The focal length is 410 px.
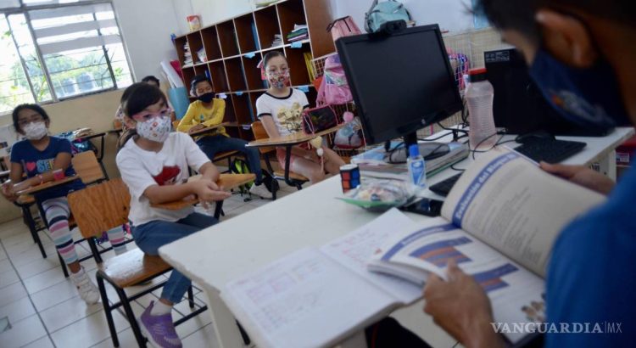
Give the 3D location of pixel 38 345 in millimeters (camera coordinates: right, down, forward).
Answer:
(-1485, 908, 2203)

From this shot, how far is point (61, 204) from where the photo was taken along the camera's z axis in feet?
9.23

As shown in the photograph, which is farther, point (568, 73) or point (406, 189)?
point (406, 189)

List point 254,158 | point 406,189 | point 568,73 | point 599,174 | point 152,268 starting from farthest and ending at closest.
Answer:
point 254,158, point 152,268, point 406,189, point 599,174, point 568,73

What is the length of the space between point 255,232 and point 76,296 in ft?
7.41

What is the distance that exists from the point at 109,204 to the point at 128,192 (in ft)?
0.34

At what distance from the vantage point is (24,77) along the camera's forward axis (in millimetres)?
5191

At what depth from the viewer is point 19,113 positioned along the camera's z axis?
9.98ft

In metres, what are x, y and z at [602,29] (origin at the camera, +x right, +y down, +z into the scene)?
(0.27, -0.14, 0.39)

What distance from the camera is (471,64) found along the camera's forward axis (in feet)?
8.11

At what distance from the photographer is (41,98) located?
532 centimetres

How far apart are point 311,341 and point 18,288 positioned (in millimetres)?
3346

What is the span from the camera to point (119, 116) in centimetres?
525

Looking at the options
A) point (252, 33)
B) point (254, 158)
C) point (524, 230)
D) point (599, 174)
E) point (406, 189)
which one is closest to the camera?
point (524, 230)

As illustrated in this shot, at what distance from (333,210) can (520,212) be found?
19.7 inches

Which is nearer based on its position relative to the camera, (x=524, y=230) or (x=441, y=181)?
(x=524, y=230)

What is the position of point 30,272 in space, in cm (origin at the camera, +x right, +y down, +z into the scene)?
(-230, 78, 331)

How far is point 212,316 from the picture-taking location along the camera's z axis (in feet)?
3.42

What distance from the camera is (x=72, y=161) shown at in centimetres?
306

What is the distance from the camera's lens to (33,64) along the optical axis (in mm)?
5223

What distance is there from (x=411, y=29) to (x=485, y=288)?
102 cm

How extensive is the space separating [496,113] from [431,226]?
3.41 feet

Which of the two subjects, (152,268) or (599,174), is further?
(152,268)
